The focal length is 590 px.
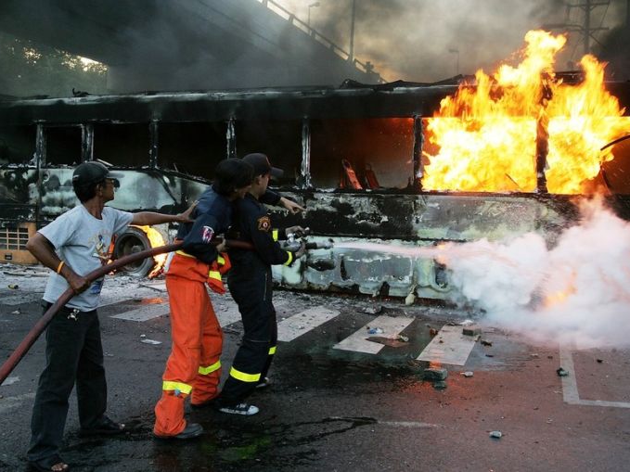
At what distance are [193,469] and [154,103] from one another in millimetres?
8268

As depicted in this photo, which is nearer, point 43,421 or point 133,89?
point 43,421

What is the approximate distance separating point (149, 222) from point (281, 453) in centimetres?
186

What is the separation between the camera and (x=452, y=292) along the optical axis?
8456 mm

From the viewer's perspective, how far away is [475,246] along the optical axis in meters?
8.45

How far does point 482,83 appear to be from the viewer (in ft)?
27.9

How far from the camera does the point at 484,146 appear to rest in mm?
8857

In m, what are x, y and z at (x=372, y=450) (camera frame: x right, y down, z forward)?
(0.36, 1.35, 3.69)

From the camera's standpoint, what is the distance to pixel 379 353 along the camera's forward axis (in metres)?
6.13

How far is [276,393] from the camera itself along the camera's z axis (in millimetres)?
4816

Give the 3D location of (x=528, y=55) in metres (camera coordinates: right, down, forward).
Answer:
(3.22, -2.73, 8.80)

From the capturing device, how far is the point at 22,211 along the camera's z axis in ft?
37.1

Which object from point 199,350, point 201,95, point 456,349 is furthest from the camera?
point 201,95

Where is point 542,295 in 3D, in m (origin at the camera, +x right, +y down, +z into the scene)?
(2.99, 0.78, 7.68)

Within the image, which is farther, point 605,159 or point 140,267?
point 140,267

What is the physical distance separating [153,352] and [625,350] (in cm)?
491

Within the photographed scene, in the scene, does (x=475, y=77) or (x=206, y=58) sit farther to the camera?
(x=206, y=58)

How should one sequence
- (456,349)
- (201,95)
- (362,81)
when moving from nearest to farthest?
(456,349) < (201,95) < (362,81)

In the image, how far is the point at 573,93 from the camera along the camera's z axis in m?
8.19

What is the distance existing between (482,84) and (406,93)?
113 cm

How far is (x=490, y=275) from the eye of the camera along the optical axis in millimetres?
8100

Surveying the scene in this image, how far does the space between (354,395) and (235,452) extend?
4.59 ft

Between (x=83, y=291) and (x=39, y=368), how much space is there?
246cm
